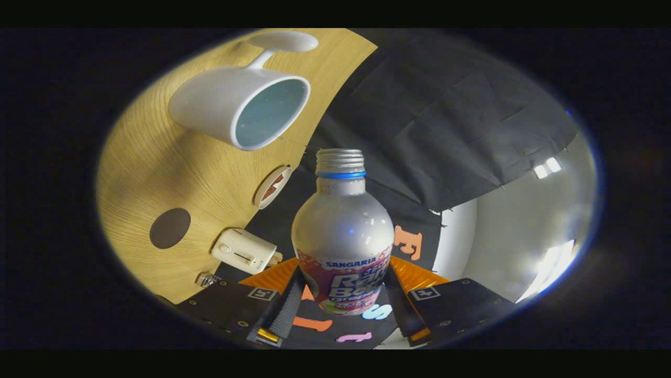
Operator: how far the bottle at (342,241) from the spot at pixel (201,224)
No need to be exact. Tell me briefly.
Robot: approx 33 centimetres
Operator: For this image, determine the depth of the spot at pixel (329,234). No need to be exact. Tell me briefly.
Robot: The spot at pixel (329,234) sits about 9 centimetres away.
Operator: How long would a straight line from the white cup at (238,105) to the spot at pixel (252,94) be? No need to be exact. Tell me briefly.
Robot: Around 1 centimetre.
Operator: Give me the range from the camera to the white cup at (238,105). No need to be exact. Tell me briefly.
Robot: Its depth is about 7 centimetres.
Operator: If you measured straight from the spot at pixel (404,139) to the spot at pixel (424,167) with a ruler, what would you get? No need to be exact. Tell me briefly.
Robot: About 22 centimetres apart.
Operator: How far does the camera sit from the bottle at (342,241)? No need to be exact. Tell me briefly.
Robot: The camera is 8 centimetres from the bottle at (342,241).
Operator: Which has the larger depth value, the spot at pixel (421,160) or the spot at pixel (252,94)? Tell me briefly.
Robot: The spot at pixel (421,160), I'd say.
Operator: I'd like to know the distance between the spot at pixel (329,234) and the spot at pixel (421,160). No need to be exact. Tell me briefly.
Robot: I get 86 centimetres.
